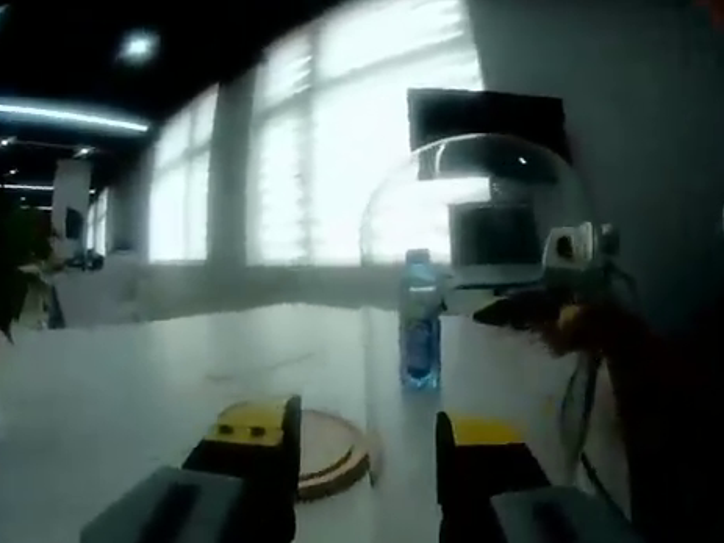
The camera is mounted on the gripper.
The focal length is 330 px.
<question>Estimate how far from the lens the white table @ <149, 382> is. Report lengths in meters. Tell me briefly.</question>
<answer>Maybe 0.46 m.</answer>
<question>How far away from the viewer does point <254, 312> sit, in meters? Tell me briefly.</question>
<answer>Maybe 1.25 m.</answer>
<question>If I drew a straight line from the white table @ <149, 382> to point <254, 312>, how long would it be, in meters? Tell me briefly.</question>
<answer>That's roughly 0.79 m.</answer>
<question>Under 5.4 m from the camera, point <246, 104>? (yes/no)</question>
<answer>yes</answer>
<question>Please estimate how far point <335, 97> lies from point <499, 443>. Report lengths in meters. Tell me briefly.</question>
<answer>Around 2.19 m, point to point.</answer>
<question>what's the gap in depth from point <157, 365> to point <335, 97>
Report lengths in meters. Tell me briefly.</question>
<answer>My estimate is 1.37 m.</answer>
